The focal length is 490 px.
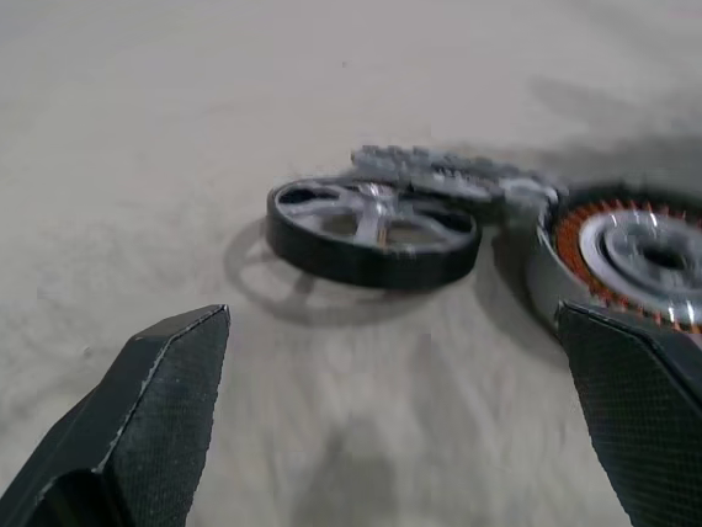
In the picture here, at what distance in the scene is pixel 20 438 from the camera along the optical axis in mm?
120

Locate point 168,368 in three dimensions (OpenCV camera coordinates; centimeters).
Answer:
(-2.8, 1.6, 7.3)

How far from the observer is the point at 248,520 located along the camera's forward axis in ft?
0.348

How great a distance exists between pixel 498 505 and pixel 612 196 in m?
0.123

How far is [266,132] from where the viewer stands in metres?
0.251

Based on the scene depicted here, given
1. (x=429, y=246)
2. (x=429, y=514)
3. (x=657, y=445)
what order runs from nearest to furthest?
(x=657, y=445)
(x=429, y=514)
(x=429, y=246)

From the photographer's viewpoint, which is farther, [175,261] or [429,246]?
[175,261]

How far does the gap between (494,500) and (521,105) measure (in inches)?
9.64

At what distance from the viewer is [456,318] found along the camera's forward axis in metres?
0.154

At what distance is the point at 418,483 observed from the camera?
11.4 cm

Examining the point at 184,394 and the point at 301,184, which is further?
the point at 301,184

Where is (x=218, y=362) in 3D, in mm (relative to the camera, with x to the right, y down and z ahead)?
(-29, 22, 103)

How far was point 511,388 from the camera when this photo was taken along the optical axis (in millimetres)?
135

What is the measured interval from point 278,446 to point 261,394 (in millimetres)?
17

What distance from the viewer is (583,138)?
26.1 cm

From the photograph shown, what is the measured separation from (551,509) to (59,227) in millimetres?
194

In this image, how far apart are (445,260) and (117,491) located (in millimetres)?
101

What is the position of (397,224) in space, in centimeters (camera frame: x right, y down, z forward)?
(1.5, -1.2, 15.3)

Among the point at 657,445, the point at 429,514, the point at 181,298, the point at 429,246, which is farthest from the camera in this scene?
the point at 181,298

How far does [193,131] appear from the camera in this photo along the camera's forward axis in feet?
0.819

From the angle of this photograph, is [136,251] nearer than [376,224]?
No

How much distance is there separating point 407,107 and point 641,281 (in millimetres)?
178

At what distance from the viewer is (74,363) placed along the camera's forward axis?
13.8cm
